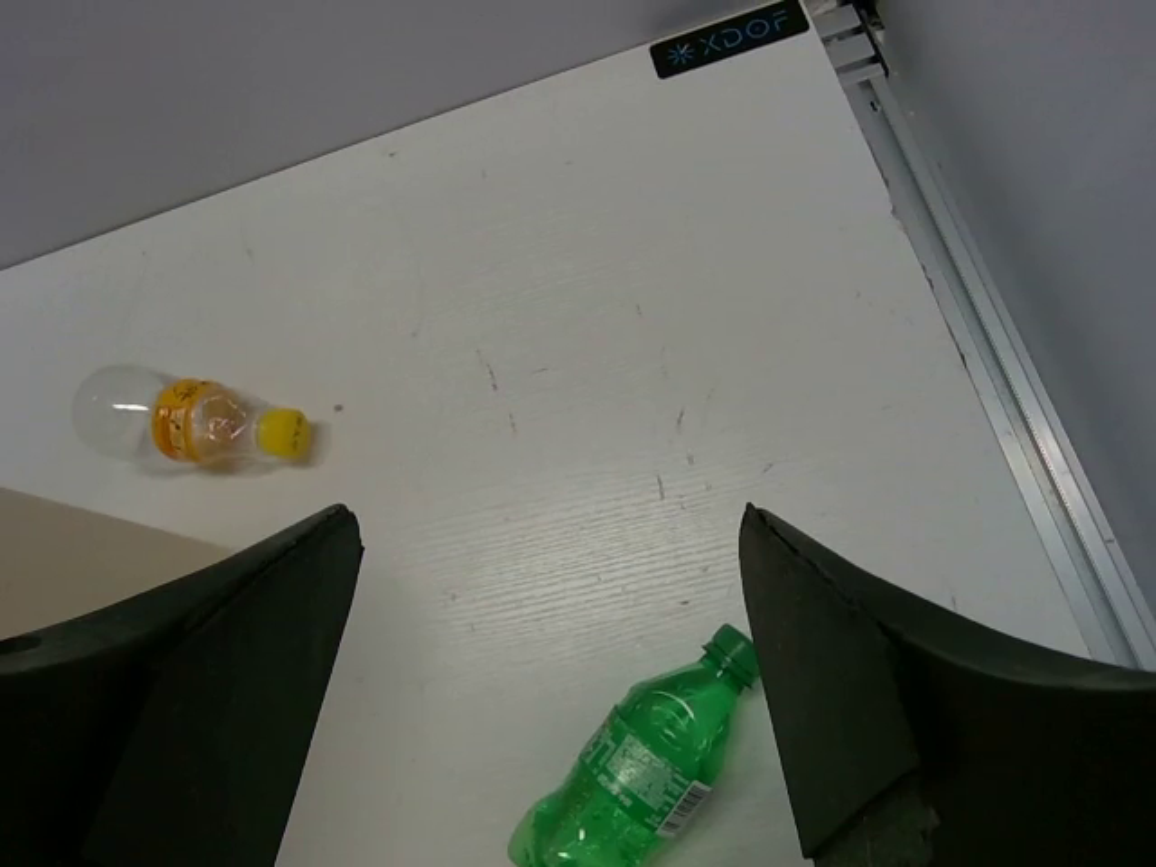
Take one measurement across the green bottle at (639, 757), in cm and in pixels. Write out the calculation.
Actual span ≈ 5.6 cm
Endpoints: (602, 727), (697, 804)
Span in the image = √((697 − 602)² + (804 − 727)²) = 122 px
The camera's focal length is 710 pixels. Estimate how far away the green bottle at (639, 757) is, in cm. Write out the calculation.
Depth = focal length × actual span ÷ span in the image = 710 × 5.6 ÷ 122 = 32.6 cm
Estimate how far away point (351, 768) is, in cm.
41.4
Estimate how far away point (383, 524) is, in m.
0.45
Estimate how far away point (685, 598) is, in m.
0.40
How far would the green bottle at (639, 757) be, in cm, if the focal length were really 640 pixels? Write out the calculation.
Depth = focal length × actual span ÷ span in the image = 640 × 5.6 ÷ 122 = 29.4 cm
